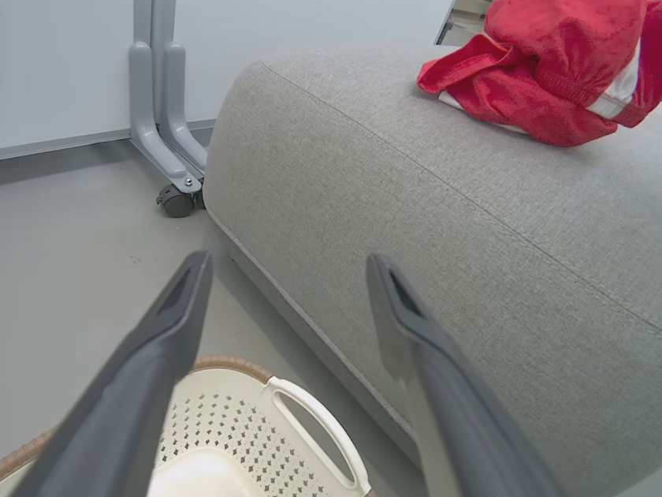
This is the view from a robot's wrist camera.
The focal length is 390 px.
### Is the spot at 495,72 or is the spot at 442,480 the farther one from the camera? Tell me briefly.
The farther one is the spot at 495,72.

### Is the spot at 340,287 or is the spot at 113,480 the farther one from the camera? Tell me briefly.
The farther one is the spot at 340,287.

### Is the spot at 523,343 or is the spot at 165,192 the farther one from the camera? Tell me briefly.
The farther one is the spot at 165,192.

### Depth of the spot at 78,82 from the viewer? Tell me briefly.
Around 56.5 centimetres.

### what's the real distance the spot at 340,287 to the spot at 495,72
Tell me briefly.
It comes to 24.0 centimetres.

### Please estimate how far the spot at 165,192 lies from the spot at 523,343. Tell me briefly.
Estimated: 56.7 centimetres.

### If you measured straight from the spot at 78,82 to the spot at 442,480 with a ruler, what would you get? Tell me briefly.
They're about 72.4 centimetres apart.

